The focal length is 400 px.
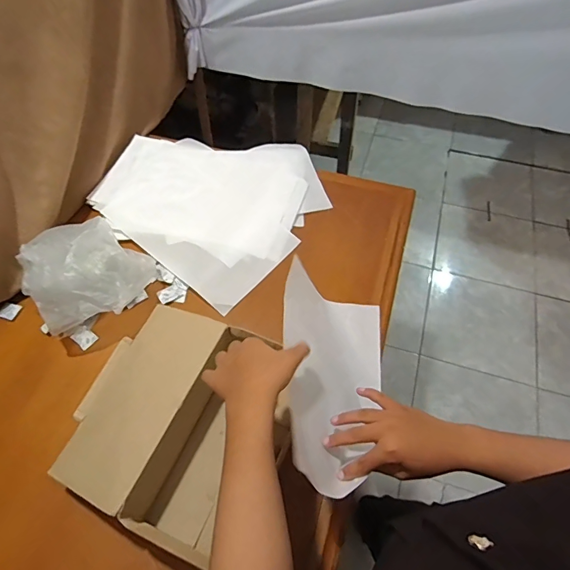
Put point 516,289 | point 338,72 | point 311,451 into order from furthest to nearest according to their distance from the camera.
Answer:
point 516,289 → point 338,72 → point 311,451

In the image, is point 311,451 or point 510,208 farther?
point 510,208

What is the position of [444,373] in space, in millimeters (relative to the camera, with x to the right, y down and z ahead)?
(553, 306, 1404)

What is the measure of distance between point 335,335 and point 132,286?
33.7 centimetres

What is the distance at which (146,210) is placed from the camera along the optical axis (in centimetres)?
82.2

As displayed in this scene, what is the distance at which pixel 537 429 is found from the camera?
1.295 m

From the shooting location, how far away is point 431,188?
78.32 inches

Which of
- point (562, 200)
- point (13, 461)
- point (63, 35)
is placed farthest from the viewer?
point (562, 200)

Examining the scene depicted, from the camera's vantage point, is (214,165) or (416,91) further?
(416,91)

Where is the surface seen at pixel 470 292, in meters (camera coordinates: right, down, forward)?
(0.731, 0.031, 1.590)

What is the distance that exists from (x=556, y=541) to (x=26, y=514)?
62.2 centimetres

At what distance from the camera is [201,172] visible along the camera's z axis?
34.13 inches

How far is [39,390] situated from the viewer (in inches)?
25.77

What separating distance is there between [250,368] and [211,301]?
0.300 metres

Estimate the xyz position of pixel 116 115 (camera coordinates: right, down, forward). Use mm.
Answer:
(-358, -359, 858)

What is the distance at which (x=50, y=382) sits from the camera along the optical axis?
0.660 meters

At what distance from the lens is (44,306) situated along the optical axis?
620mm

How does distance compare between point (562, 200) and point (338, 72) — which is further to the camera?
point (562, 200)

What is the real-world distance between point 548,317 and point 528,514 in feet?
4.898

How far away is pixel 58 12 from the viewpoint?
67.5 cm

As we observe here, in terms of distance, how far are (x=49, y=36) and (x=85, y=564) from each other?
808 mm

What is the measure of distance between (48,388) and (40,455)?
10.4 cm

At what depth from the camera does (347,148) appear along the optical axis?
1.711 meters
